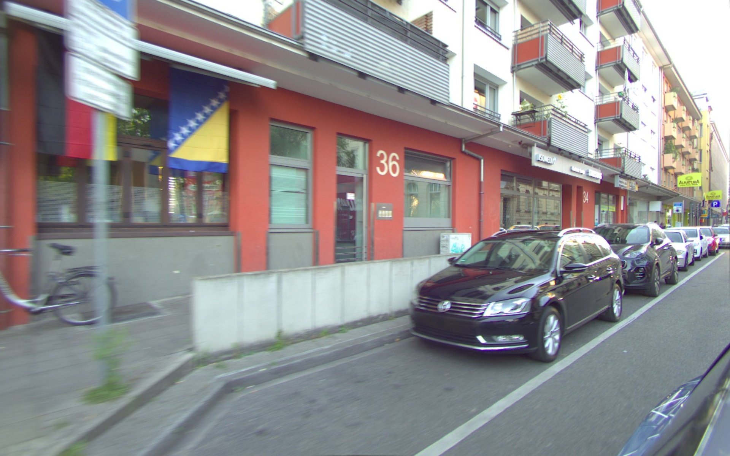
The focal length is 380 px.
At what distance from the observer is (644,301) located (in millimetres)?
7485

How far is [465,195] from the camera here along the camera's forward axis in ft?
38.4

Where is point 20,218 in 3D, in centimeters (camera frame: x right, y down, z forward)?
(-422, -7, 469)

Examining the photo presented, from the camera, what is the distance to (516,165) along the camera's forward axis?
14.0m

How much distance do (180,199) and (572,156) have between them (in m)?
14.2

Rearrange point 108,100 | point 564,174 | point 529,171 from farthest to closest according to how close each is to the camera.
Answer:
point 564,174 → point 529,171 → point 108,100

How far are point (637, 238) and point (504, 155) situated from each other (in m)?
5.25

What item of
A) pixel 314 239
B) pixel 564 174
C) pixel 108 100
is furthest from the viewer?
pixel 564 174

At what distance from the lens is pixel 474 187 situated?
1204cm

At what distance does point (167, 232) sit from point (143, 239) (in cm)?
34

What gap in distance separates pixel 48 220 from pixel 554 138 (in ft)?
44.2

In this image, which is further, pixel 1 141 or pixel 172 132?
pixel 172 132

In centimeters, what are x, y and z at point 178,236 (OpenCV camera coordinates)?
(-293, 20, 609)

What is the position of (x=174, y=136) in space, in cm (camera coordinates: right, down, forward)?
(-283, -127, 575)

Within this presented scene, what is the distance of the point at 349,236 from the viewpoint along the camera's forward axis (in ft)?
34.3

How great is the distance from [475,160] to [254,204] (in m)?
7.81

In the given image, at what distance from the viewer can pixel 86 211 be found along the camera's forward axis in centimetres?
544

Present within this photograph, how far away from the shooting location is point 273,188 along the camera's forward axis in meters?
7.33

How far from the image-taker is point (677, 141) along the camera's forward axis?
39.2 metres

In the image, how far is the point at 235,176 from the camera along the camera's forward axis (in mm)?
6762

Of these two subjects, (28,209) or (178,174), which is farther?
(178,174)

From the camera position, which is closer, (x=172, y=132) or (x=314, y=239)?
(x=172, y=132)

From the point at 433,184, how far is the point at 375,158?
357 centimetres
